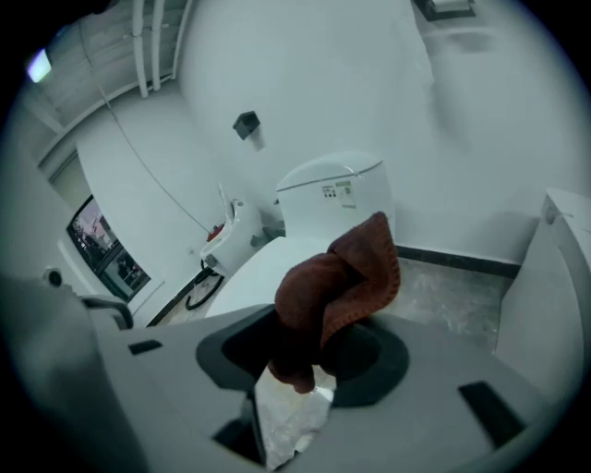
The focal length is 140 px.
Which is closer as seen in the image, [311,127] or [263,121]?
[311,127]

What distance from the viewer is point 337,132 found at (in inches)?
20.78

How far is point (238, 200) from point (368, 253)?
1241mm

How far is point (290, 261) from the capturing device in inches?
15.09

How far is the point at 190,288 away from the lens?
149.7cm

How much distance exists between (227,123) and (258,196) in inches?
29.19

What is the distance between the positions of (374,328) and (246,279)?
42.1 cm

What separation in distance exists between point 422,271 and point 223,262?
55.00 inches

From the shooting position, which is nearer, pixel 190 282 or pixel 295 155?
pixel 295 155

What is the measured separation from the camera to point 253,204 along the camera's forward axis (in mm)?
1229

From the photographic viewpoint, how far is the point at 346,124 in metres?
0.476

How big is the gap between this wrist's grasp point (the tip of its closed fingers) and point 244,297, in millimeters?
311

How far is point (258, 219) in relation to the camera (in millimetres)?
1218

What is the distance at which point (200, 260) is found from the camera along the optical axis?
1.586m

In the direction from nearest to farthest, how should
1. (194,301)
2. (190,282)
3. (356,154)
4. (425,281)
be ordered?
1. (356,154)
2. (425,281)
3. (194,301)
4. (190,282)

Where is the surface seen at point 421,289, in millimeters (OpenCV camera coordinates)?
(590, 261, 529)

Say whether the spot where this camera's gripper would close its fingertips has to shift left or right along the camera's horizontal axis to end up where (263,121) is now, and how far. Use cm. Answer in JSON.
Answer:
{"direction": "left", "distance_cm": 23.1}

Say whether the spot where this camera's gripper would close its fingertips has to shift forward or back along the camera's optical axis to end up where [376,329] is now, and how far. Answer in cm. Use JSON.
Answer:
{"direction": "back", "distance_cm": 4.5}

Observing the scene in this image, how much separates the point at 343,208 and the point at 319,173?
0.397 feet

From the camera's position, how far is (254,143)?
909 millimetres

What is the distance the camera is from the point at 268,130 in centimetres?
75.3

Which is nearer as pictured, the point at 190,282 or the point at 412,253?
the point at 412,253

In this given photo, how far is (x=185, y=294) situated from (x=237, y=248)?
49.19 inches

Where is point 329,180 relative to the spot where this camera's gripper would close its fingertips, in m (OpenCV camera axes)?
(0.084, -0.205, 0.253)

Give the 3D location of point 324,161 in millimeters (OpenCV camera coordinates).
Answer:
(65, -206, 350)

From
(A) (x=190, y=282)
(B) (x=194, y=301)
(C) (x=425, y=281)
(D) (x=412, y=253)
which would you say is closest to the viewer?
(C) (x=425, y=281)

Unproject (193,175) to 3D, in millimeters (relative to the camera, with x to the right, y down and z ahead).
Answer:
(-1318, -741, 1376)
